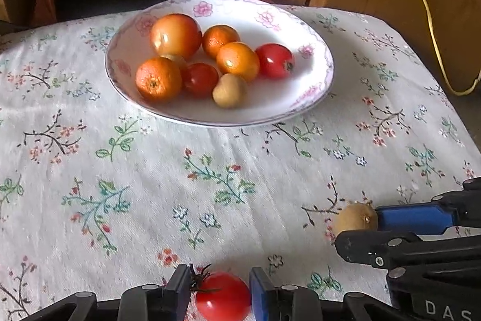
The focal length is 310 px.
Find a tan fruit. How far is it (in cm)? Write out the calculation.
Location: (230, 91)
Opposite edges: (216, 84), (244, 98)
Span in the image = √((244 − 216)² + (98 − 84)²) = 31 px
True span ≈ 2.2 cm
Depth = focal length × true span ÷ span in the image = 310 × 2.2 ÷ 31 = 22.0 cm
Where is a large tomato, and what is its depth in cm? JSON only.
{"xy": [223, 302], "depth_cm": 14.1}
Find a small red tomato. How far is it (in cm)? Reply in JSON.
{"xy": [275, 58], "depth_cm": 21.8}
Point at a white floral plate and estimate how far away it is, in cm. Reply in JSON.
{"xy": [260, 23], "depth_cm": 26.1}
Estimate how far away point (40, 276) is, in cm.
16.2
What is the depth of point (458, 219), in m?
0.14
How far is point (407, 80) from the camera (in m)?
0.26
